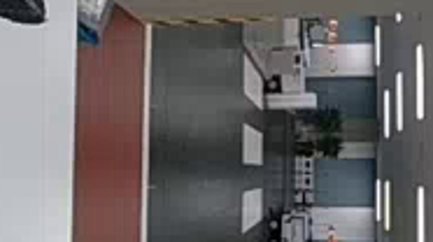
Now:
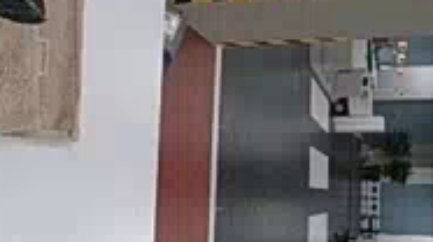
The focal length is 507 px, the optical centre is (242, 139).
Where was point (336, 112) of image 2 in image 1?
[269, 89]
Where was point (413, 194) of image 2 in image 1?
[344, 167]
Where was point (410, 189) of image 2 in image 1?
[342, 163]
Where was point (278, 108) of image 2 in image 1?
[210, 86]
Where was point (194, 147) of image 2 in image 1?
[124, 128]
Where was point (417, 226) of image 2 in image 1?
[348, 199]
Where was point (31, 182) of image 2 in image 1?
out of view
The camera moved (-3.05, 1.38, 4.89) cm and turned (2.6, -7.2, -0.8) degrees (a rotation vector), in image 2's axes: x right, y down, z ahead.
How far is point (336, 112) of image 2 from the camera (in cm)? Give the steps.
Same point in image 1: (269, 89)
Lens distortion: small
With the camera's turn undone = (269, 89) rotated by (-2.6, 7.2, 0.8) degrees = (334, 112)
Shift in x = 334 - 336 = -2 px, too small to triangulate
Depth: about 919.0 cm
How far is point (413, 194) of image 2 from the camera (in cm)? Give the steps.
Same point in image 1: (344, 167)
Lens distortion: small
With the camera's turn undone = (344, 167) rotated by (-2.6, 7.2, 0.8) degrees = (412, 193)
Shift in x = 412 - 413 = -1 px, too small to triangulate
Depth: about 1271.3 cm
